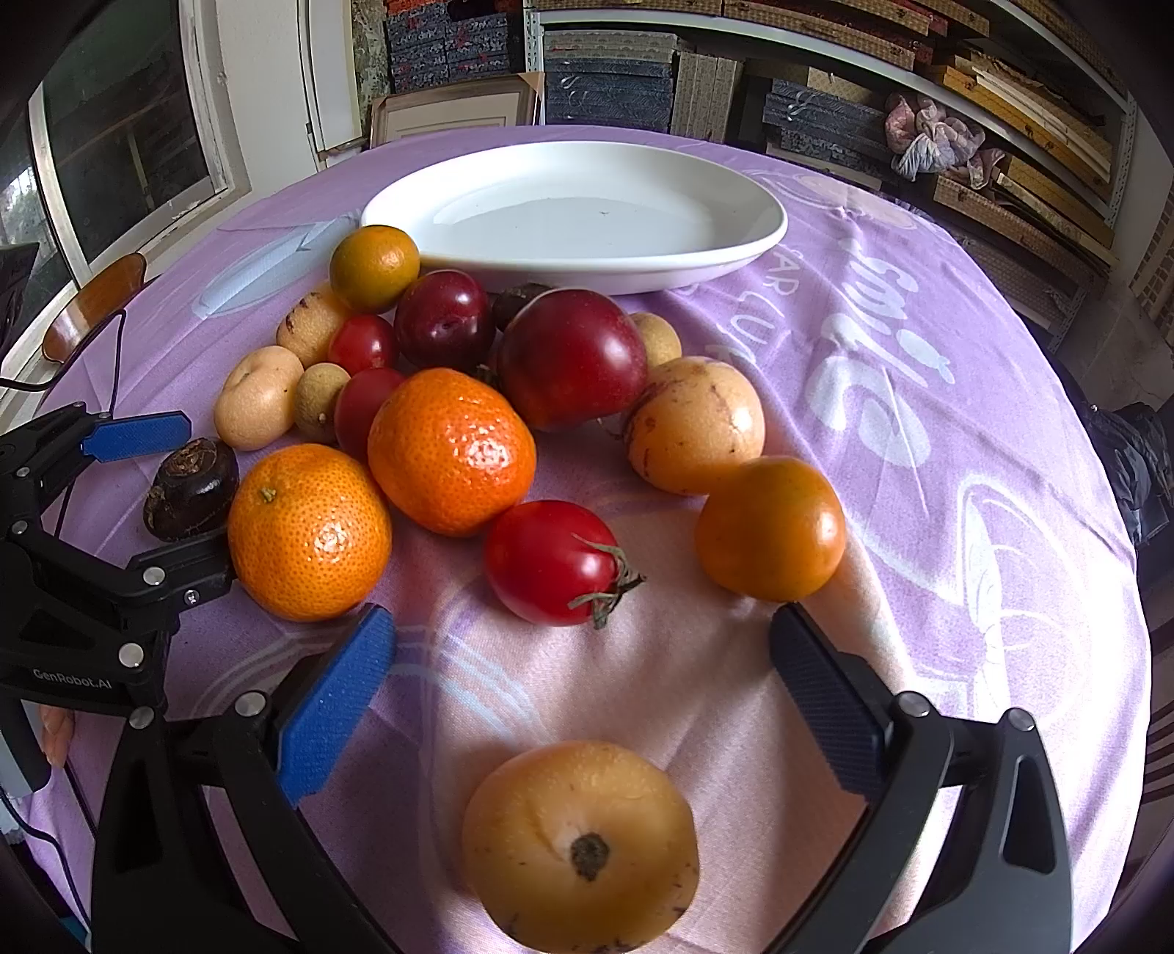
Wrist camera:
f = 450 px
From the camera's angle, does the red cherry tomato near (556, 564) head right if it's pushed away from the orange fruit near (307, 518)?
Yes.
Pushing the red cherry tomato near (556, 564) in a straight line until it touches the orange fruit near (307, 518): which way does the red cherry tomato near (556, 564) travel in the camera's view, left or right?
Left.
